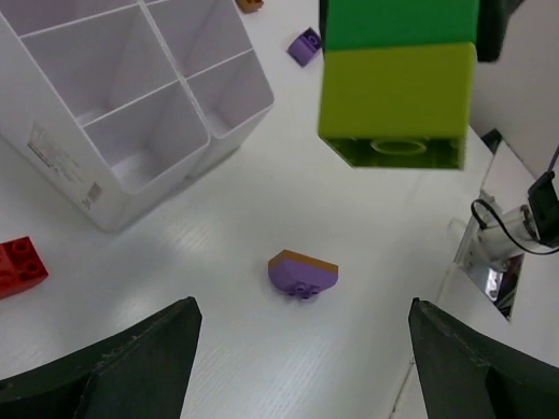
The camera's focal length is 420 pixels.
Project the centers of the purple brick at pixel (304, 280) and the green studded plastic brick at pixel (395, 102) onto the image's horizontal axis. Which end of the resulting interval, right or left, comes from the purple brick at pixel (304, 280)? -> left
To push the green studded plastic brick at pixel (395, 102) off the farther of the photo's left and right edges, which side of it do I poke, left or right? -> right
If the photo is revealed on screen with a downward wipe, which of the green studded plastic brick at pixel (395, 102) or the purple brick at pixel (304, 280) shows up first? -> the green studded plastic brick
Suppose you tipped the photo onto its side so its top edge faced right. Which of the purple brick at pixel (304, 280) or the green studded plastic brick at pixel (395, 102) would sit nearer the left edge? -> the purple brick
